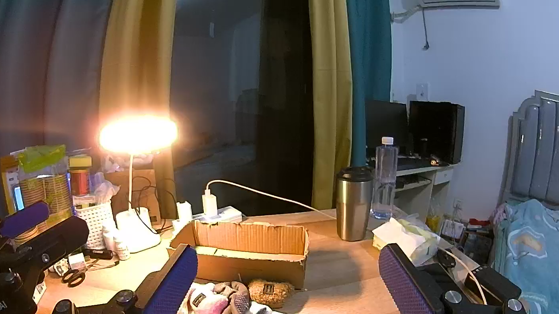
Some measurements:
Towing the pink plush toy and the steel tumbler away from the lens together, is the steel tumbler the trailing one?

no

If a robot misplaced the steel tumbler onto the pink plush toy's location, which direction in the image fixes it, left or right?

right

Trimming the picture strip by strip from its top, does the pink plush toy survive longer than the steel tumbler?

yes

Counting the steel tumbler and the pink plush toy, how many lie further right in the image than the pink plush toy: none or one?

one

